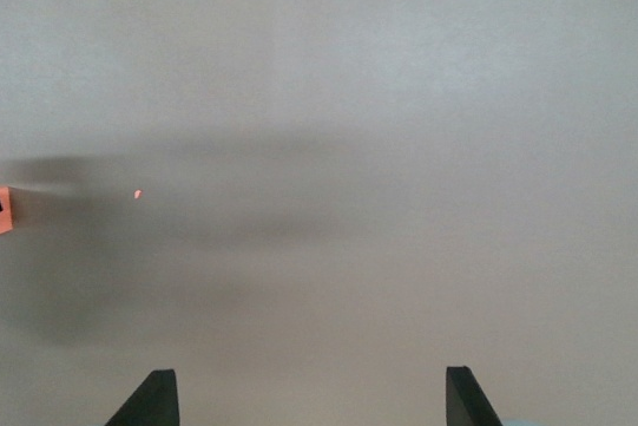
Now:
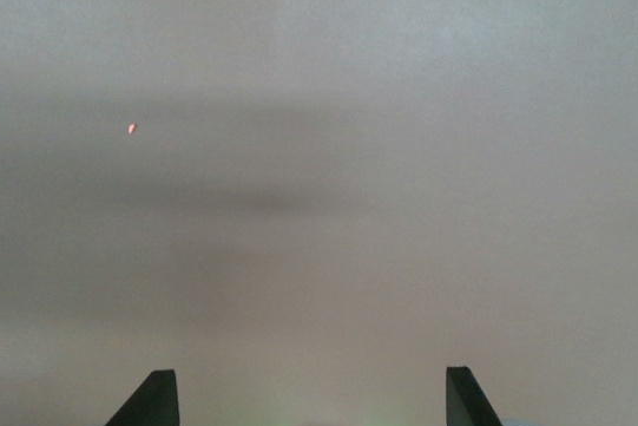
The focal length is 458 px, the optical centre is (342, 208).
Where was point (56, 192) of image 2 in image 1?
[65, 259]
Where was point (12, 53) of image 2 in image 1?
[23, 129]
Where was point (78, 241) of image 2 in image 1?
[87, 305]
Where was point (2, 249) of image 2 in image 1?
[14, 317]
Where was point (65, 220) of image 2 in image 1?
[75, 285]
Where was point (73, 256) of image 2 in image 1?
[83, 320]
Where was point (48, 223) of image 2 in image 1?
[59, 289]
